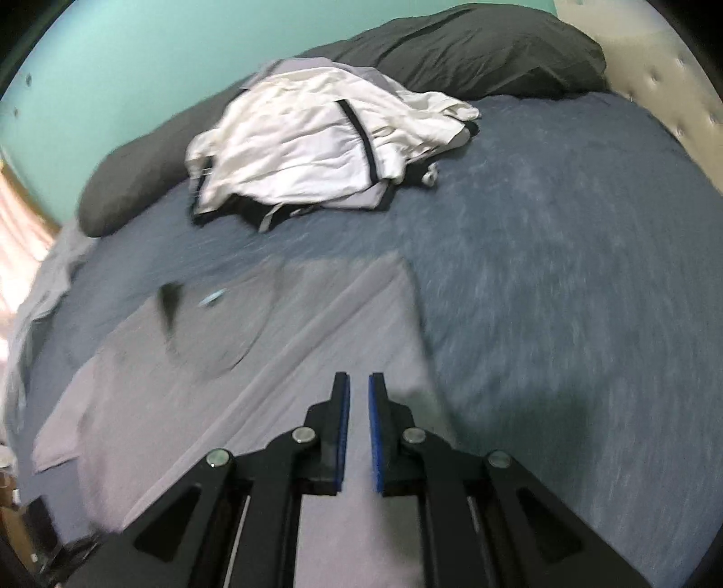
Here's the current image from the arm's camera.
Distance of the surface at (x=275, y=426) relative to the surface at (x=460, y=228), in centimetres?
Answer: 23.6 centimetres.
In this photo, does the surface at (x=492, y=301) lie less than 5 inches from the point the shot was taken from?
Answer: No.
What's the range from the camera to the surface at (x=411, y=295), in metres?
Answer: 0.211 metres.
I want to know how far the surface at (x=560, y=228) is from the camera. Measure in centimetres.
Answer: 21.4 centimetres.
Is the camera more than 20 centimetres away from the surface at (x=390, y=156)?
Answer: Yes.
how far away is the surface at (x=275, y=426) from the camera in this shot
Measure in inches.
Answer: 6.9 inches.
